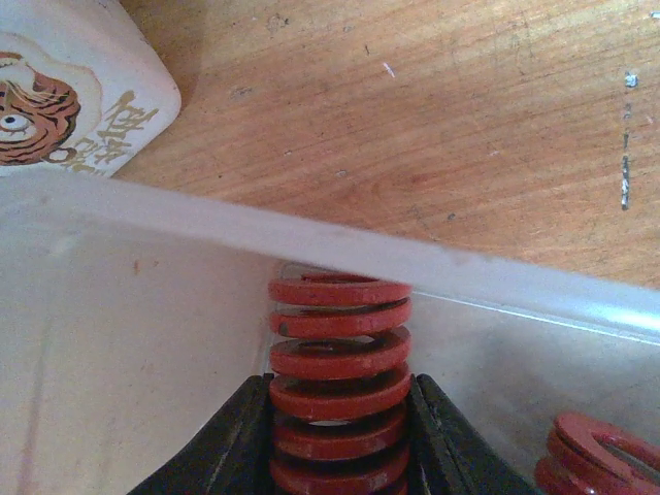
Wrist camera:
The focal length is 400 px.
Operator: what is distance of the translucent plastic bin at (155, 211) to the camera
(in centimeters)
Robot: 11.0 cm
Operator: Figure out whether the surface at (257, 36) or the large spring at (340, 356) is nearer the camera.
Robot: The large spring at (340, 356)
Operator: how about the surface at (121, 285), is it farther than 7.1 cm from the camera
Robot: Yes
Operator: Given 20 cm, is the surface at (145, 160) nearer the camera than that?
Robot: Yes
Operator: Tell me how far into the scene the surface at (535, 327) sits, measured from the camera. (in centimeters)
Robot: 9.5 cm
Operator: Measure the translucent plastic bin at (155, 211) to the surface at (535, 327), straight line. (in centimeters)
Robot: 10.2 cm
